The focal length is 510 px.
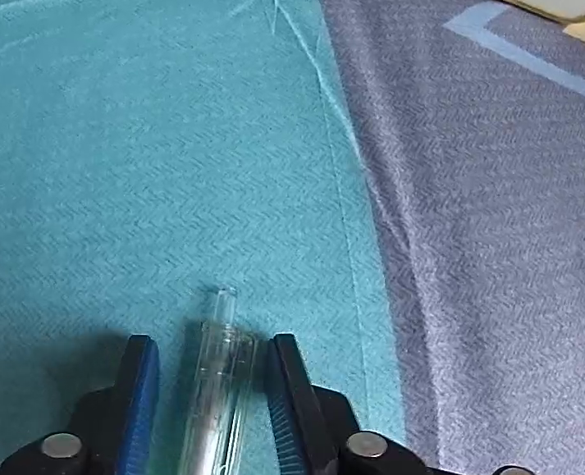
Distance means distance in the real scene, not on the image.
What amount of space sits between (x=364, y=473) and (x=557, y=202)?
120 millimetres

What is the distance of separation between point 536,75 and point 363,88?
0.076 meters

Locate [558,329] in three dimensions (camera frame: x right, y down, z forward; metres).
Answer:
(0.082, 0.028, 0.138)

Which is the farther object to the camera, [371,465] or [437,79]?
[437,79]

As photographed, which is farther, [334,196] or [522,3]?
[522,3]

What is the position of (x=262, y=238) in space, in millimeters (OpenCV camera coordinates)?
(-8, 0, 140)

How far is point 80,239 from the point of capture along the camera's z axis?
0.134m

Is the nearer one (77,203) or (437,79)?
(77,203)

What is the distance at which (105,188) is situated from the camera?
140mm

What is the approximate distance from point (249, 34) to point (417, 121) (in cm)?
6.5

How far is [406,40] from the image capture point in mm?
173

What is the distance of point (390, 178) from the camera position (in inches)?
5.91

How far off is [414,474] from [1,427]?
104 mm

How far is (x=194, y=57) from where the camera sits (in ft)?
0.528

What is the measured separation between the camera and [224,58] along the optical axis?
0.532 feet

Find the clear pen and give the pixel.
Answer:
(207, 431)

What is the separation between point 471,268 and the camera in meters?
0.143

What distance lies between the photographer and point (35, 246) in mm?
131
